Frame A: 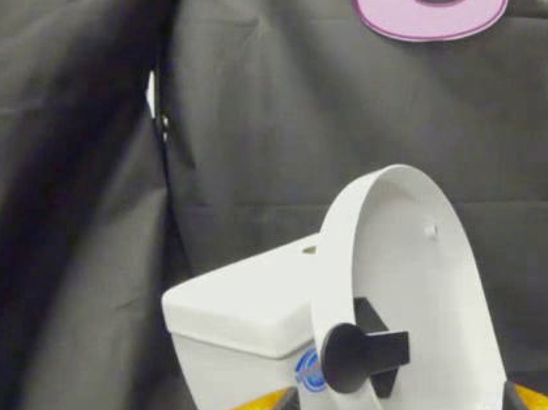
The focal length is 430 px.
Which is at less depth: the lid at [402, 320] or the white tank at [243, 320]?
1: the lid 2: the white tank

2

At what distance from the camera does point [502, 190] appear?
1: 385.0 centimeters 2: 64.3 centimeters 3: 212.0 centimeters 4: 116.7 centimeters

2

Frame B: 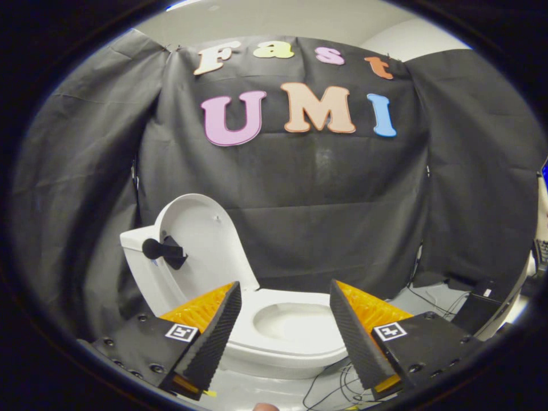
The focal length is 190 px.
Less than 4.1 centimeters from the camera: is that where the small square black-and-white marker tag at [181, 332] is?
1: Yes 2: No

2

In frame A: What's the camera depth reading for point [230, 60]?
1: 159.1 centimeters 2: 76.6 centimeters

2

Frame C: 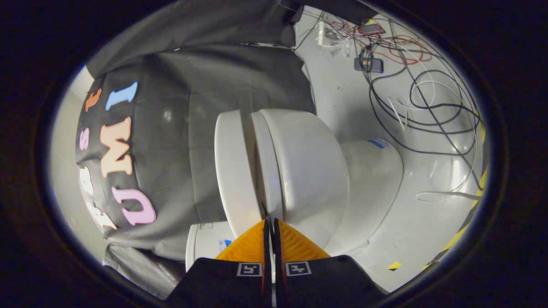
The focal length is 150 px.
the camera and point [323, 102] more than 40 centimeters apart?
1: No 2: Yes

2

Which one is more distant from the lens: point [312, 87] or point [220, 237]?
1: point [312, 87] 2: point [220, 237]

1

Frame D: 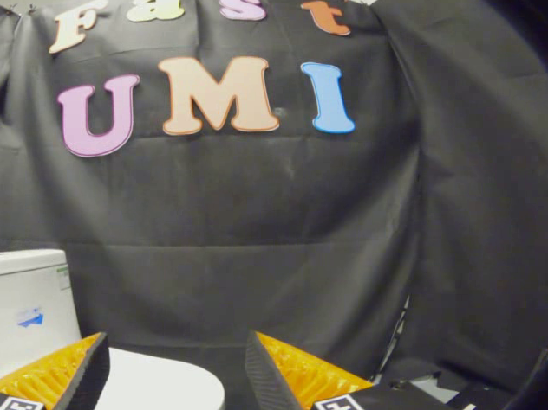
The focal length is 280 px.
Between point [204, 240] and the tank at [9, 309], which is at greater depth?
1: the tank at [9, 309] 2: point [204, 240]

2

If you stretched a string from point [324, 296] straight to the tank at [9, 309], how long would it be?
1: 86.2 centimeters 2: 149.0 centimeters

1

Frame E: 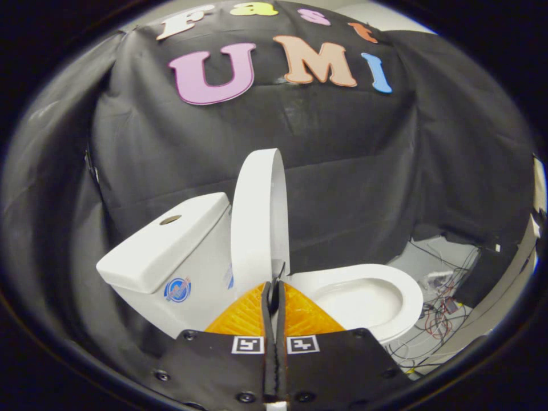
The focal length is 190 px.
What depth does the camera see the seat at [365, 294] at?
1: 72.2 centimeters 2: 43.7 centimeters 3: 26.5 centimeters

2

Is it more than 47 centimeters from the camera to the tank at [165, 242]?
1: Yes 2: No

2

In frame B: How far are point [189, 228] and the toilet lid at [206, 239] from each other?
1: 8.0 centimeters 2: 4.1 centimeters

1

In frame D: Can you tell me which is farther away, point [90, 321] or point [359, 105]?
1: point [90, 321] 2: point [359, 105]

2

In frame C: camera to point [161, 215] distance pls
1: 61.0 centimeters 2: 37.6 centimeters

1

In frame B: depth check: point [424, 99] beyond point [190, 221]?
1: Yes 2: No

1

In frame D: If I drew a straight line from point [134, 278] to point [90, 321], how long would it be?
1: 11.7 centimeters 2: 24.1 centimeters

2

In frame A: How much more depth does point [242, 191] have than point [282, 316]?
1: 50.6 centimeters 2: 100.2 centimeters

1

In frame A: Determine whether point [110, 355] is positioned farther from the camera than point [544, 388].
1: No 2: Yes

1

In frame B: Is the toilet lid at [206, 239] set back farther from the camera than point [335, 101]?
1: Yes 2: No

2

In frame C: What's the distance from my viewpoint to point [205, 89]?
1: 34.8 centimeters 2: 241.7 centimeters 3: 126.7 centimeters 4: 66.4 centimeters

4

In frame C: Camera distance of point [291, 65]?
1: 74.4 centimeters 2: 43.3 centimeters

1

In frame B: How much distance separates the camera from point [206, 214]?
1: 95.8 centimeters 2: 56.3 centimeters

2

